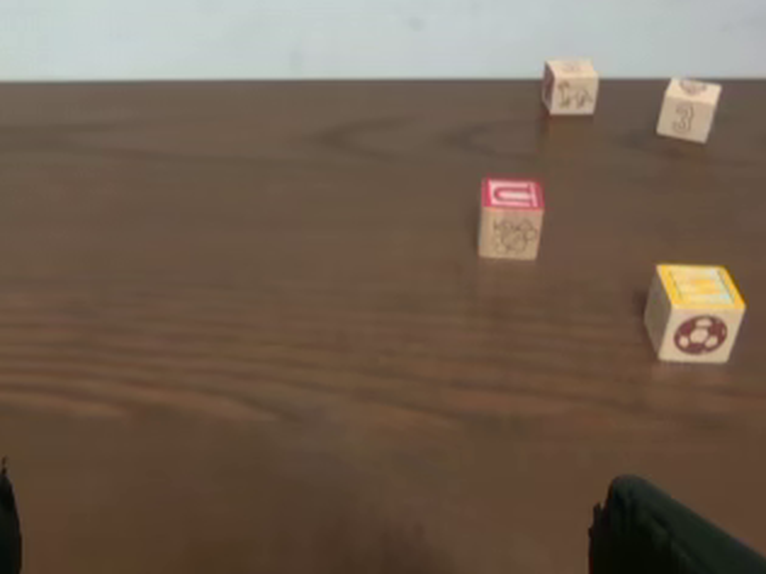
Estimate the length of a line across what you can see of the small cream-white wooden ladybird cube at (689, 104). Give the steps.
Physical size ~ 3.6 cm
Opposite edges: (682, 137), (695, 80)
Apparent size = sqrt((695 - 682)**2 + (137 - 80)**2) = 58 px
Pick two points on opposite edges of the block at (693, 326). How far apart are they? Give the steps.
Physical size ~ 4.0 cm
Opposite edges: (692, 360), (697, 265)
Apparent size = sqrt((697 - 692)**2 + (360 - 265)**2) = 95 px
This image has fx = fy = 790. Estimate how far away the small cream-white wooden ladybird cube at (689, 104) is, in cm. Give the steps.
Depth = focal length * physical size / apparent size = 790 * 3.6 / 58 = 49.0 cm
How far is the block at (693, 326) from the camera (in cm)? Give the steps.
Depth = focal length * physical size / apparent size = 790 * 4.0 / 95 = 33.3 cm
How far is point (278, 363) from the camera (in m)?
0.35
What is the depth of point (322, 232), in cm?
43.2
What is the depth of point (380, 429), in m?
0.32
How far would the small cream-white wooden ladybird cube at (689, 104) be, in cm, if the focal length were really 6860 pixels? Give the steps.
Depth = focal length * physical size / apparent size = 6860 * 3.6 / 58 = 425.8 cm
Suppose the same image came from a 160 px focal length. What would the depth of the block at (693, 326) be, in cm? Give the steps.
Depth = focal length * physical size / apparent size = 160 * 4.0 / 95 = 6.7 cm
